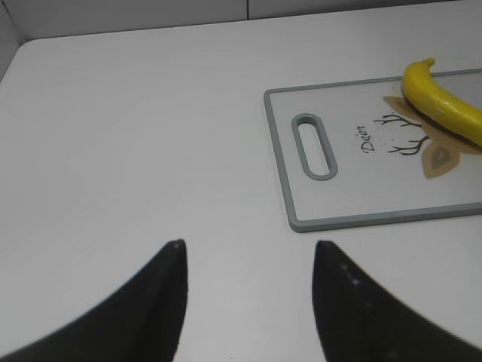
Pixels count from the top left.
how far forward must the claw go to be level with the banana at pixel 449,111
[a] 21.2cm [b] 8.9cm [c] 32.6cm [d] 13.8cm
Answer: c
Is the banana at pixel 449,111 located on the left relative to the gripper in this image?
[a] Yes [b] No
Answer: b
